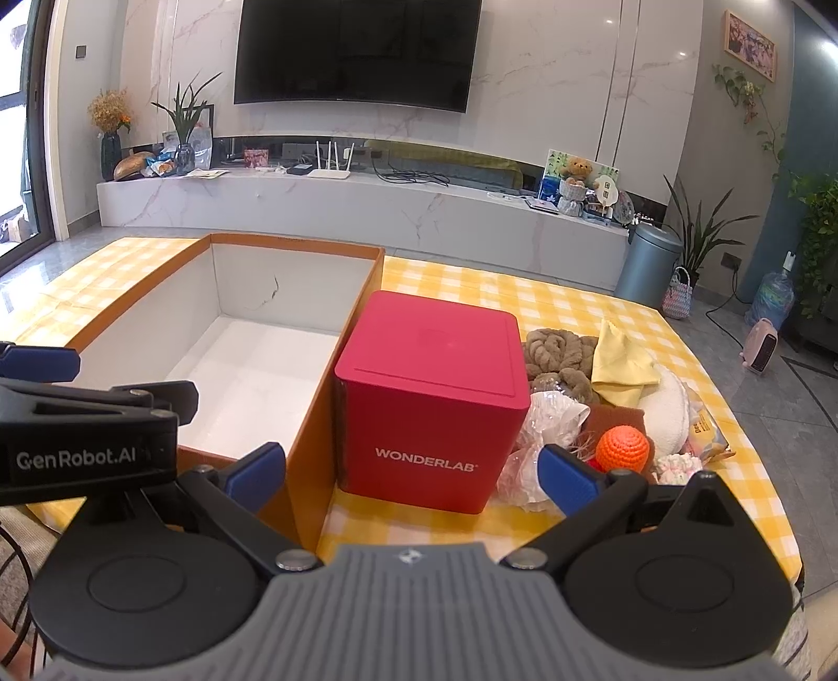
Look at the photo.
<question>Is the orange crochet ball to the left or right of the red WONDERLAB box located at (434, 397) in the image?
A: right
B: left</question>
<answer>A</answer>
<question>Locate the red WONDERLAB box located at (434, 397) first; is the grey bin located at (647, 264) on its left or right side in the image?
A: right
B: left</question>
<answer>A</answer>
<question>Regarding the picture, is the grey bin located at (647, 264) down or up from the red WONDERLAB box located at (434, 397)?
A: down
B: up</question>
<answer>B</answer>
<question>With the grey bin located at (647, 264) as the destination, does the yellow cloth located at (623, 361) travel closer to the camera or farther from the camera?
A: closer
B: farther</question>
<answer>B</answer>
